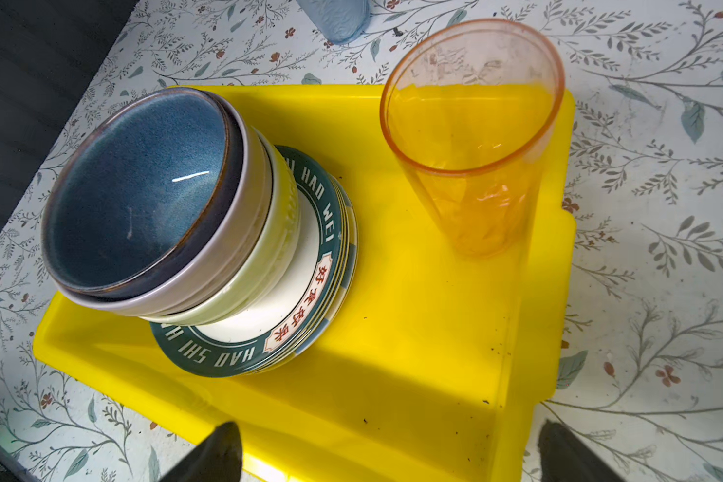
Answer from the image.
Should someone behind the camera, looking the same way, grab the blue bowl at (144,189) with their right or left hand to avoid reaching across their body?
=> Left.
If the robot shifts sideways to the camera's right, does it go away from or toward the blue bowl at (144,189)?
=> Away from.
